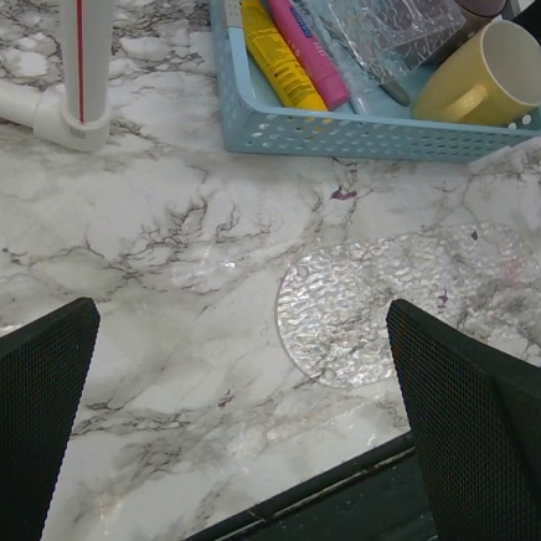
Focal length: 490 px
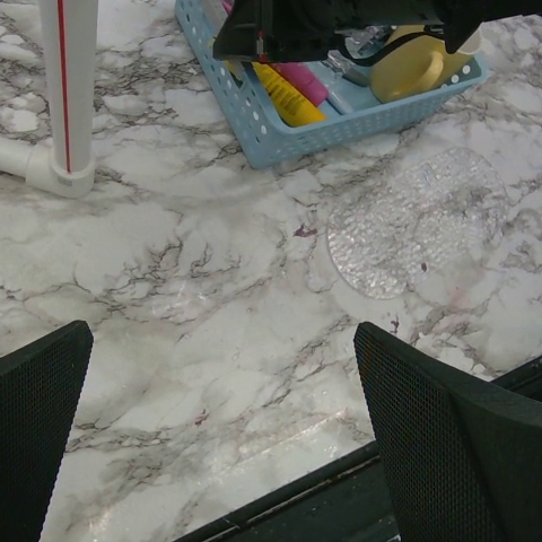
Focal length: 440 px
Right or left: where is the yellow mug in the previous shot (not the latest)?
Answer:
Right.
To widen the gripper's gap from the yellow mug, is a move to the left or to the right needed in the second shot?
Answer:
Left.
